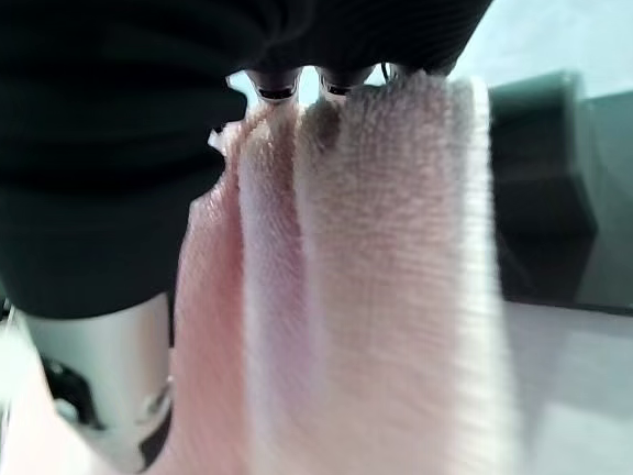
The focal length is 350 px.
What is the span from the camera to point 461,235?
3.67 inches

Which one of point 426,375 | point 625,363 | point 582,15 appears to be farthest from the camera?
point 582,15

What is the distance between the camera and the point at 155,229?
7.0 cm

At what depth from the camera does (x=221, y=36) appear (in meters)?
0.06

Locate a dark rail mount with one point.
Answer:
(546, 189)

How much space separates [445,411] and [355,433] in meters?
0.03

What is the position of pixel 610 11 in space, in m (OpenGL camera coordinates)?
(0.153, 0.117, -0.185)

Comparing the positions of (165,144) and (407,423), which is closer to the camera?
(165,144)

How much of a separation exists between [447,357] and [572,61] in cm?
19.0

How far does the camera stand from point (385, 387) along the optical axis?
0.10m

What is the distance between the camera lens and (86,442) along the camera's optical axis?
0.08 meters

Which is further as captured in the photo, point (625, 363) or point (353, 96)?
point (625, 363)

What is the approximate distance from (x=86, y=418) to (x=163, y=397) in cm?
1.6

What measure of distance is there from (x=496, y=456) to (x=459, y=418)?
0.041 feet

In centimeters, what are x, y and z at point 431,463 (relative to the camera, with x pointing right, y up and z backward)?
(2.9, -5.7, -8.6)

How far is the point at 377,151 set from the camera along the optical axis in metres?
0.10

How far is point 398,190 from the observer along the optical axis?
0.325ft

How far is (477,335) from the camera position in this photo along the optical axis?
0.09 meters
